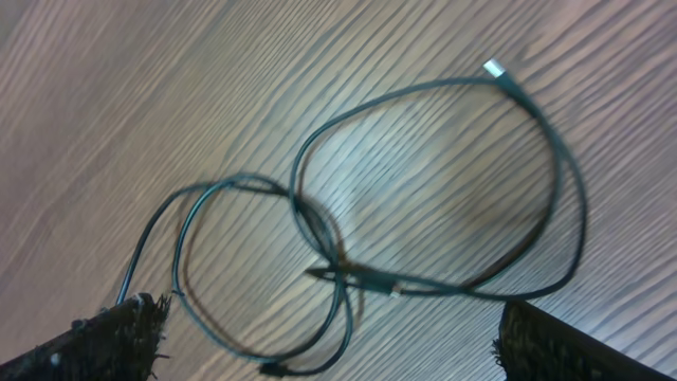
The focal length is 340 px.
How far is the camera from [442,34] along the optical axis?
0.823ft

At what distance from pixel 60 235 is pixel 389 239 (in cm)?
32.3

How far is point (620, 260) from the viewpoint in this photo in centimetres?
23.0

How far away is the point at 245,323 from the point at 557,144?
280 millimetres

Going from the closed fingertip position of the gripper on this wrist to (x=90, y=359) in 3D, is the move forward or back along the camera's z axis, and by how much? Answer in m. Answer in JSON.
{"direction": "back", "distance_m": 0.028}

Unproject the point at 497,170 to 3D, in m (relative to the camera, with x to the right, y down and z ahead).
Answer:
(0.116, -0.013, 0.245)

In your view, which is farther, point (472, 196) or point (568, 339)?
point (472, 196)

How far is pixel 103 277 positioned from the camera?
0.327 m

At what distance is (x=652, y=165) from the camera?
0.735 ft

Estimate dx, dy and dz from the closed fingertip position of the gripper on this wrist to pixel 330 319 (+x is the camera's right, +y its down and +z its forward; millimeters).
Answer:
(-4, 70, 181)

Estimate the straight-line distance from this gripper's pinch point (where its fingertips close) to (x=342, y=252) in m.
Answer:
0.179

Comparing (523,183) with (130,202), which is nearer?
(523,183)

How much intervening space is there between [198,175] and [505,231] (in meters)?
0.252

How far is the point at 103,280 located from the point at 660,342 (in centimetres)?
45.1

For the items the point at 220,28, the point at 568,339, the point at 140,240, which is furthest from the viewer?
the point at 140,240

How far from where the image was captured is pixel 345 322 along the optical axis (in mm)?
274

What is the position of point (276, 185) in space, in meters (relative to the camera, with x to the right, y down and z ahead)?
(-0.048, -0.002, 0.284)

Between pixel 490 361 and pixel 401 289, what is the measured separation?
82mm

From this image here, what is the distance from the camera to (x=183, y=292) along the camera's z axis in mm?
308

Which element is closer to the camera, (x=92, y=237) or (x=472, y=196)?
(x=472, y=196)

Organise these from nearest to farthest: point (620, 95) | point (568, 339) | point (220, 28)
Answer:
point (568, 339) → point (620, 95) → point (220, 28)

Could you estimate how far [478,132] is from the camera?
247mm

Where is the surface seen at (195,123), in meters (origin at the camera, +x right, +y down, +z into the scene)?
(-0.123, -0.057, 0.299)

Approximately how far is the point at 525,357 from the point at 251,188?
0.788 ft

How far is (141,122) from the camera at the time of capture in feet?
1.024

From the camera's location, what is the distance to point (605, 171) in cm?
23.0

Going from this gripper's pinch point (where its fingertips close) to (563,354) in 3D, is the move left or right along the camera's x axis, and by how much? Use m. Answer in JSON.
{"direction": "right", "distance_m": 0.048}
